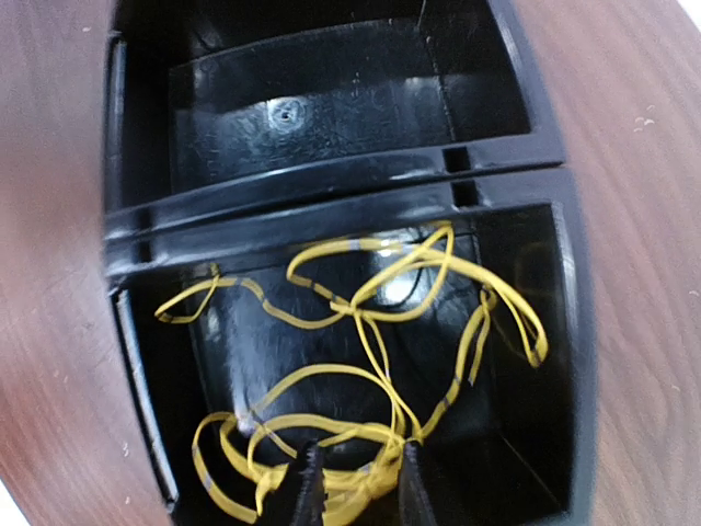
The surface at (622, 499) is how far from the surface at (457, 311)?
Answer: 182mm.
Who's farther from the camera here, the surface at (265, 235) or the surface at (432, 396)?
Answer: The surface at (432, 396).
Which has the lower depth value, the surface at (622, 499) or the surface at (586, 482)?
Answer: The surface at (586, 482).
